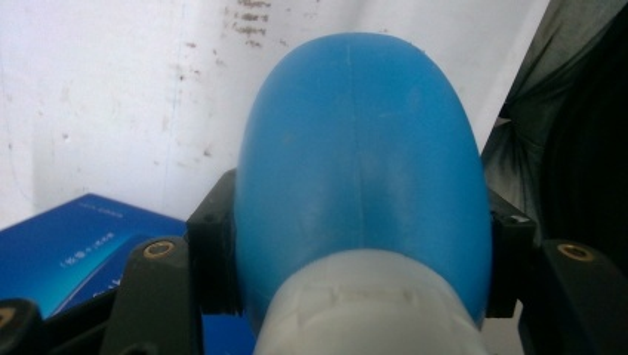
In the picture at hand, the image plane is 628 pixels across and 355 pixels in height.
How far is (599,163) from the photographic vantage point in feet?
1.086

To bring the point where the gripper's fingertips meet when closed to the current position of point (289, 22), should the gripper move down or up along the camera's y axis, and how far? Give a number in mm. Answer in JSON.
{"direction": "up", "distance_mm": 143}

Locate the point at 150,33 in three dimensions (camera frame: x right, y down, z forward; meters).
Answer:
(-0.151, -0.134, 0.295)

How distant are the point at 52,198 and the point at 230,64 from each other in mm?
264

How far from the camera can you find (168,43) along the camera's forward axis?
11.65 inches

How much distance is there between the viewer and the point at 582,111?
1.129 feet

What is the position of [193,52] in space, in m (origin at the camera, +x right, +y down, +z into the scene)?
(-0.112, -0.116, 0.296)

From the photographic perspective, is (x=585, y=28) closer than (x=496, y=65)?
No

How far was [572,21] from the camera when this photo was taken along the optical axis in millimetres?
339

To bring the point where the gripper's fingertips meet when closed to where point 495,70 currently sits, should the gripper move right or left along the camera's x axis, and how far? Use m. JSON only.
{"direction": "right", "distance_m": 0.147}

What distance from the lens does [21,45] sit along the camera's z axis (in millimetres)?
310

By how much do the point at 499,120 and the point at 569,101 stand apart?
0.167 meters

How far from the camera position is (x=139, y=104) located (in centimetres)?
31.7

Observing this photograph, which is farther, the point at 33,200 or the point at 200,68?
the point at 33,200

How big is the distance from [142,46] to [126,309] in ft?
1.026

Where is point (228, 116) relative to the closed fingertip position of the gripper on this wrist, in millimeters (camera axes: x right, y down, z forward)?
(-93, -68, 199)

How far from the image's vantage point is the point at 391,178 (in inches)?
2.54

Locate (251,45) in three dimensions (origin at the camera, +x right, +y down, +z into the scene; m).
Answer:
(-0.057, -0.120, 0.289)

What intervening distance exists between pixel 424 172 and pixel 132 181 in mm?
355

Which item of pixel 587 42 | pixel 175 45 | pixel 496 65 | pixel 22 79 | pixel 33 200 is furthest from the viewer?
pixel 33 200

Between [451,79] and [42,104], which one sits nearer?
[451,79]

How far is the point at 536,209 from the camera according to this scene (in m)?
0.411

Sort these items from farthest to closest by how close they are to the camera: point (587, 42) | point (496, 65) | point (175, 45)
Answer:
point (587, 42) > point (175, 45) > point (496, 65)

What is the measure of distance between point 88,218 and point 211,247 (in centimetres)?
30.9

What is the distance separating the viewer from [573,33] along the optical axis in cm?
34.5

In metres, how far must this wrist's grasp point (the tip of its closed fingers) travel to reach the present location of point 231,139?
0.230

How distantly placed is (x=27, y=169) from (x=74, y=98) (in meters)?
0.109
